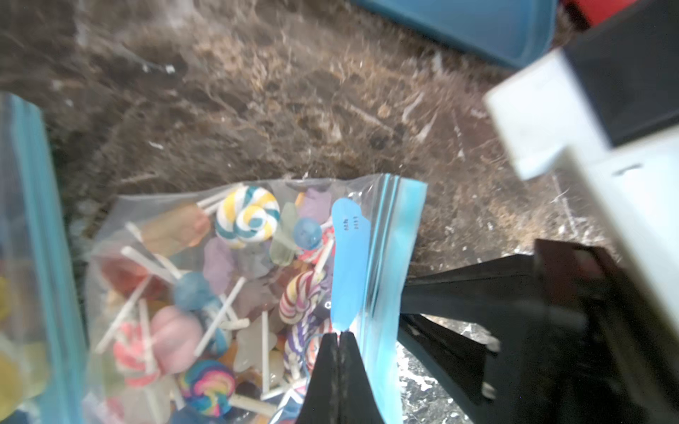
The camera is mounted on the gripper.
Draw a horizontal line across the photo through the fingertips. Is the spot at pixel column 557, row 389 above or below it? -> Below.
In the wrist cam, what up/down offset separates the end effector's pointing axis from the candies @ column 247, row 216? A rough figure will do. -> Up by 4 centimetres.
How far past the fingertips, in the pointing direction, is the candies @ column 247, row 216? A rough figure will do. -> 3 centimetres.
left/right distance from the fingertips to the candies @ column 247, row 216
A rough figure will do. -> Left by 4 centimetres.
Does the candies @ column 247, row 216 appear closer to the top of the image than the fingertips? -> Yes.
